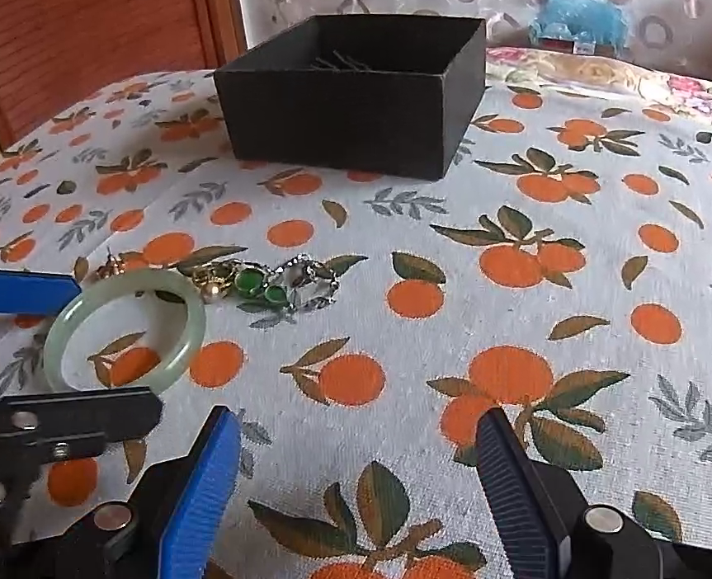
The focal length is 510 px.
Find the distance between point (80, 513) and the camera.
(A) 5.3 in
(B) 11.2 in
A
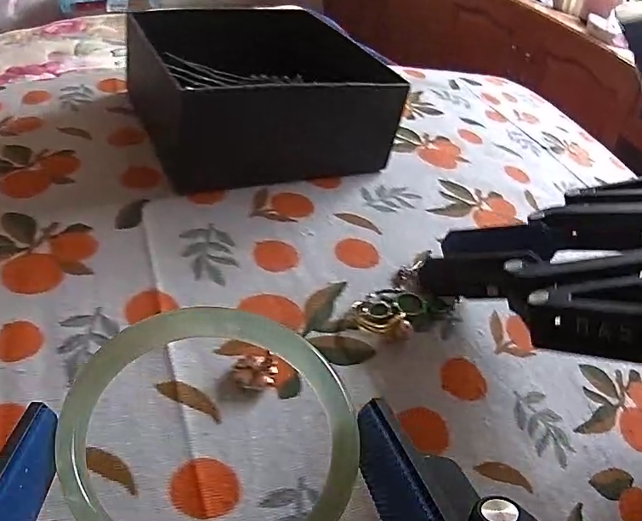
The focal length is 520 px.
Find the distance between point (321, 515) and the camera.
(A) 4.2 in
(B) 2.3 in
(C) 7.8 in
A
